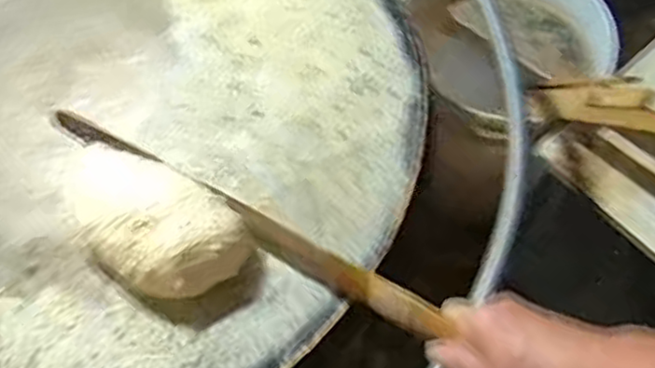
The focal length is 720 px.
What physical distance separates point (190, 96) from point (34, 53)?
160mm

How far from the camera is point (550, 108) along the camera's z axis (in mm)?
852

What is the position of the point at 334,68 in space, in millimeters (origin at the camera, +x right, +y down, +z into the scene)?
(7, -108, 658)

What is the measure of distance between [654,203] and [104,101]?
1.915 feet

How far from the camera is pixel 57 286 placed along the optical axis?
1.877 ft

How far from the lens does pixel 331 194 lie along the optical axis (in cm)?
59.5

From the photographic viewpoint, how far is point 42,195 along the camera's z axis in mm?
606

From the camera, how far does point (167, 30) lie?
685 mm

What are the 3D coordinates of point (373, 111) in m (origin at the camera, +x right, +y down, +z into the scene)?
(0.042, -0.066, 0.633)

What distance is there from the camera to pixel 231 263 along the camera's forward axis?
54.0 centimetres

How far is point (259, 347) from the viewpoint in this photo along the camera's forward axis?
1.780 ft

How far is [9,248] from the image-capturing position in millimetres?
587

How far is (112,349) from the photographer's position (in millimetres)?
547

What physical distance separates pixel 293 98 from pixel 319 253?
0.543ft

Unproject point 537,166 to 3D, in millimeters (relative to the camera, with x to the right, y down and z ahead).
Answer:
(239, -21, 803)

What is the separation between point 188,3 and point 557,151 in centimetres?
43.6
